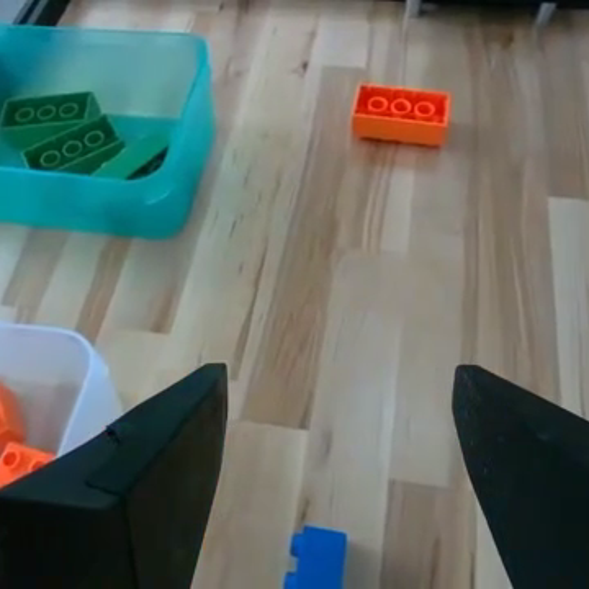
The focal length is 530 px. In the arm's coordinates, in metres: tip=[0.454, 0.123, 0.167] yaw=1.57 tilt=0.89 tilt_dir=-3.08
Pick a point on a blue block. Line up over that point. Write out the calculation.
Blue block: pixel (314, 555)
Spot straight below the gripper: (352, 520)
Gap right in the picture ~ -0.017 m
Gap up in the picture ~ -0.019 m
Picture right, in the arm's axes = (cos(yaw), sin(yaw)) = (cos(1.57), sin(1.57)) = (0.001, 1.000)
Picture up, in the arm's axes = (-sin(yaw), cos(yaw)) = (-1.000, 0.001)
Move = gap right * picture right + gap up * picture up = -0.017 * (0.001, 1.000) + (-0.019) * (-1.000, 0.001) = (0.019, -0.017) m
Goal = tip + move = (0.454, 0.123) + (0.019, -0.017) = (0.473, 0.106) m
Length of the move = sqrt(0.019**2 + (-0.017)**2) = 0.025 m
Lined up before moving (within 0.02 m)? 0.025 >= 0.02, so no
